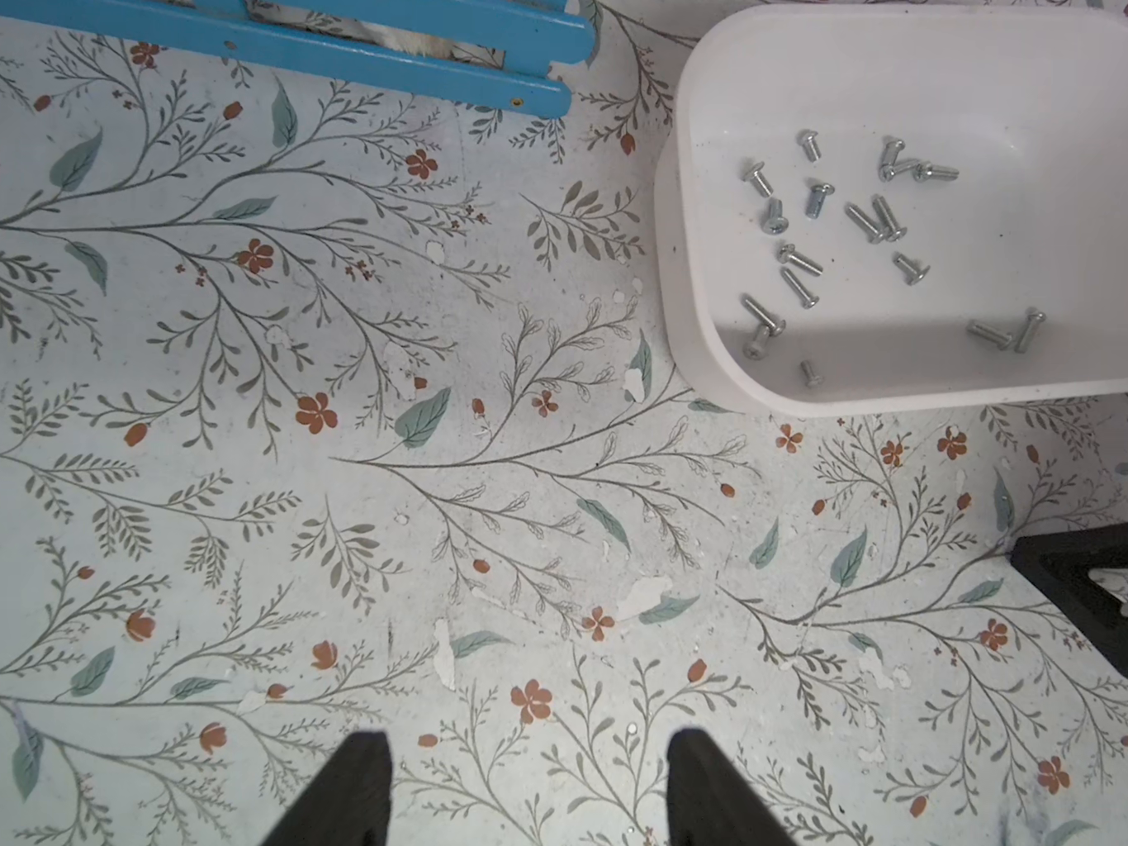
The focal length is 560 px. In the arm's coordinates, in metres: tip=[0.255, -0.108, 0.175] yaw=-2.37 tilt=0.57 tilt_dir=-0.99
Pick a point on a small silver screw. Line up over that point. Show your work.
Small silver screw: at (793, 254)
Going straight down, the gripper lands at: (498, 594)
Offset right in the image ≈ 0.154 m
Offset up in the image ≈ 0.161 m
Image right, in the arm's axes = (cos(yaw), sin(yaw)) = (cos(-2.37), sin(-2.37)) = (-0.717, -0.697)
Image up, in the arm's axes = (-sin(yaw), cos(yaw)) = (0.697, -0.717)
Move = offset right × image right + offset up × image up = 0.154 × (-0.717, -0.697) + 0.161 × (0.697, -0.717) = (0.002, -0.223) m
Goal = tip + move = (0.255, -0.108) + (0.002, -0.223) = (0.257, -0.331) m
Distance to move = √(0.002² + (-0.223)²) = 0.223 m
Already lined up (within 0.02 m)? 0.223 ≥ 0.02, so no
